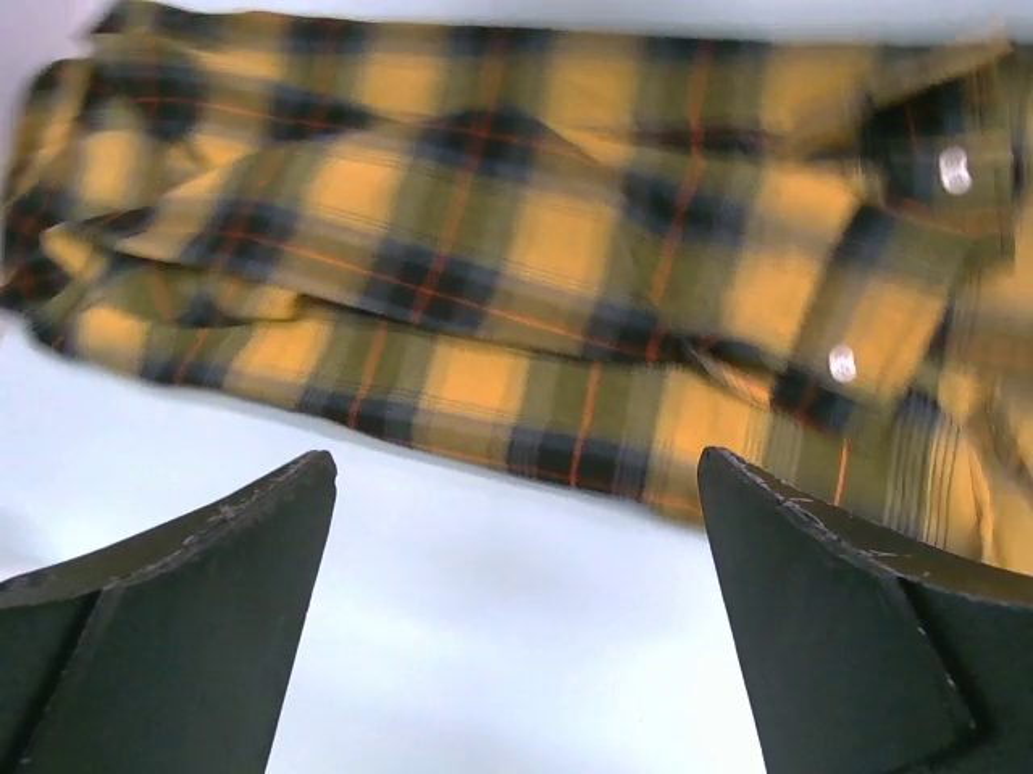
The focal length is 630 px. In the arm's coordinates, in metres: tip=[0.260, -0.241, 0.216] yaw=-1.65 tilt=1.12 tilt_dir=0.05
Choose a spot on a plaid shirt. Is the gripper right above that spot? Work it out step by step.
Plaid shirt: at (572, 258)
Where the gripper would land: (611, 495)
Gap right in the picture ≈ -0.016 m
Gap up in the picture ≈ 0.133 m
Picture right, in the arm's axes = (cos(yaw), sin(yaw)) = (cos(-1.65), sin(-1.65)) = (-0.079, -0.997)
Picture up, in the arm's axes = (-sin(yaw), cos(yaw)) = (0.997, -0.079)
Move = gap right · picture right + gap up · picture up = -0.016 · (-0.079, -0.997) + 0.133 · (0.997, -0.079) = (0.134, 0.005) m
Target = tip + move = (0.260, -0.241) + (0.134, 0.005) = (0.394, -0.236) m
Length of the move = √(0.134² + 0.005²) = 0.134 m
Lined up (within 0.02 m)? 0.134 ≥ 0.02, so no
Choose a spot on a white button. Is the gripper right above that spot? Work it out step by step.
White button: at (956, 178)
Where the gripper would land: (611, 495)
Gap right in the picture ≈ 0.188 m
Gap up in the picture ≈ 0.159 m
Picture right, in the arm's axes = (cos(yaw), sin(yaw)) = (cos(-1.65), sin(-1.65)) = (-0.079, -0.997)
Picture up, in the arm's axes = (-sin(yaw), cos(yaw)) = (0.997, -0.079)
Move = gap right · picture right + gap up · picture up = 0.188 · (-0.079, -0.997) + 0.159 · (0.997, -0.079) = (0.144, -0.200) m
Target = tip + move = (0.260, -0.241) + (0.144, -0.200) = (0.404, -0.441) m
Length of the move = √(0.144² + (-0.200)²) = 0.246 m
Lined up (within 0.02 m)? 0.246 ≥ 0.02, so no
